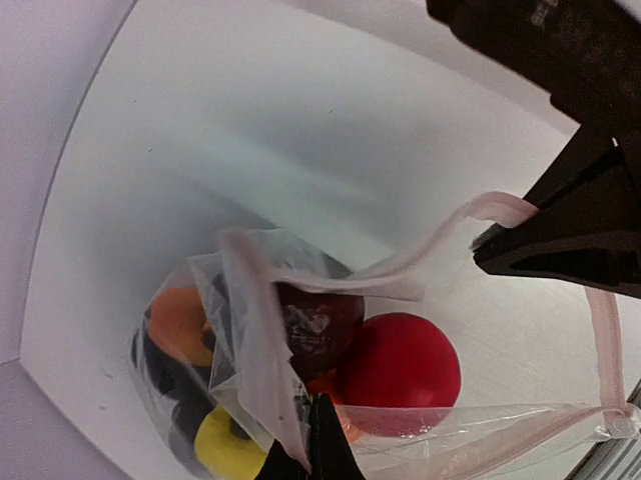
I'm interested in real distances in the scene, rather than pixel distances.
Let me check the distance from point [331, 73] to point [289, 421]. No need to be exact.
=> Just about 27 cm.
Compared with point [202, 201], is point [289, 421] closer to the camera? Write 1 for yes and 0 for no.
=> 1
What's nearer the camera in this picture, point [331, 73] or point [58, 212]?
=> Point [331, 73] is nearer.
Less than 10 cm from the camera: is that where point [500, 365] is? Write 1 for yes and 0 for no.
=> 0
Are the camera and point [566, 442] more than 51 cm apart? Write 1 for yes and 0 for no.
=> 0
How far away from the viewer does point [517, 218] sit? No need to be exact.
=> It's 11 cm away.
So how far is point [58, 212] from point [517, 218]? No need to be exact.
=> Somewhere around 46 cm.
